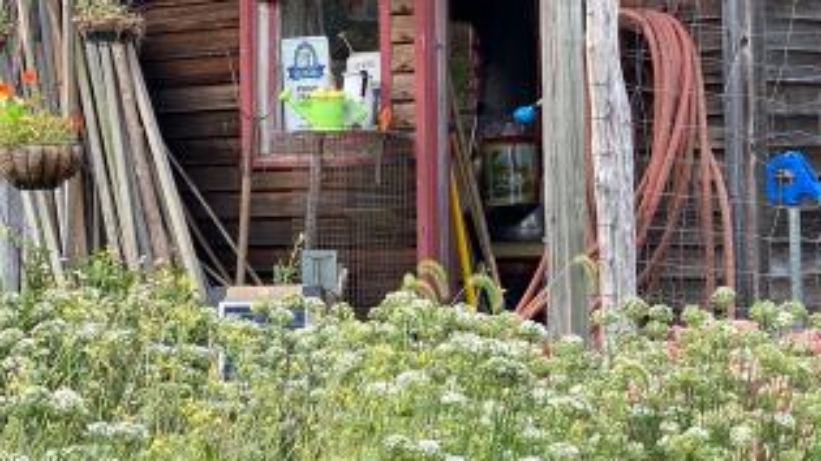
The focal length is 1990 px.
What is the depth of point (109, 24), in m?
9.992
